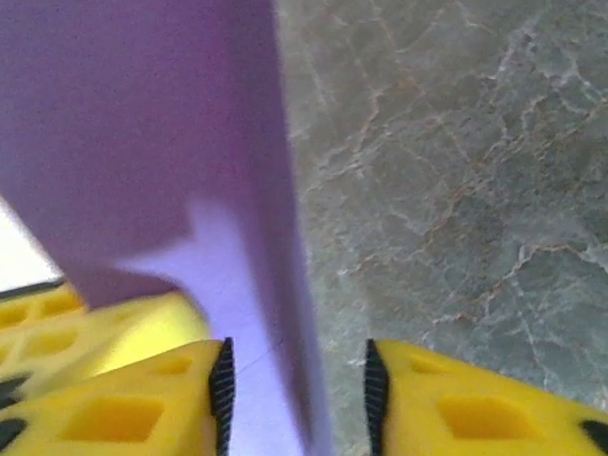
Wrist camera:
Query: Would the gripper have to move left or right to meet the partly purple paper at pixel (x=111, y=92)?
Result: left
Query: up or down in the cam view to aim at the partly purple paper
Result: up
Query: Would the hand remain short of the partly purple paper following a 1.6 cm forward move along its axis? Yes or no?
Result: yes
